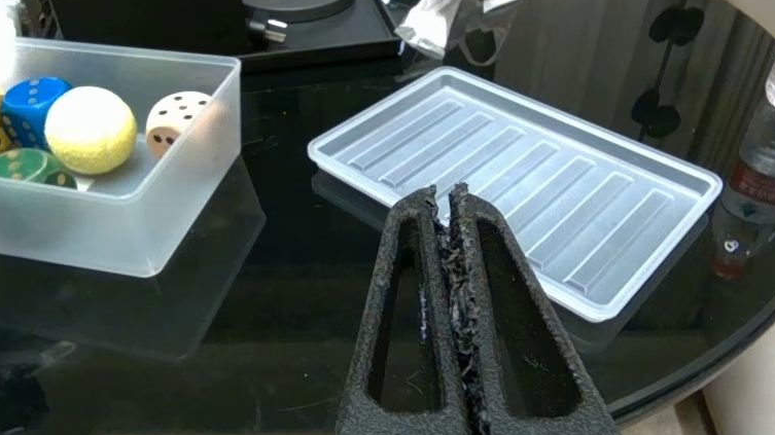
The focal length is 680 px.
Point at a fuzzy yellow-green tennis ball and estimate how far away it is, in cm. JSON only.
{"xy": [91, 129], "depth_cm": 47.7}
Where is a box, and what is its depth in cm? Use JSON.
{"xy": [109, 226], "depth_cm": 39.6}
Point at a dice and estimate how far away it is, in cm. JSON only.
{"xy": [27, 101], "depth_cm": 50.3}
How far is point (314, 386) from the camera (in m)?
0.38
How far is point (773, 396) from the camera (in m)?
0.72
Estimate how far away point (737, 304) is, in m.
0.43
